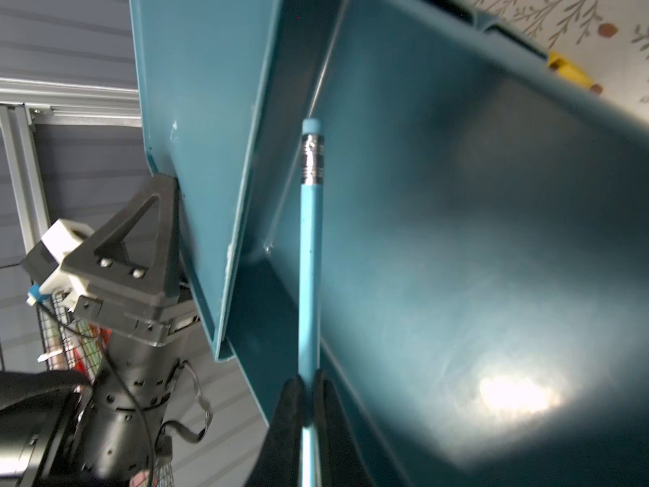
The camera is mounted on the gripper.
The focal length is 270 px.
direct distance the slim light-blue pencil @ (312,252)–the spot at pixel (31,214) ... 56.0 centimeters
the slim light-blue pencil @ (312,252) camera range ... 7.8 centimeters
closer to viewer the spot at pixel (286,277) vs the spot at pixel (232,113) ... The spot at pixel (232,113)
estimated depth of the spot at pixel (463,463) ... 13.5 centimeters
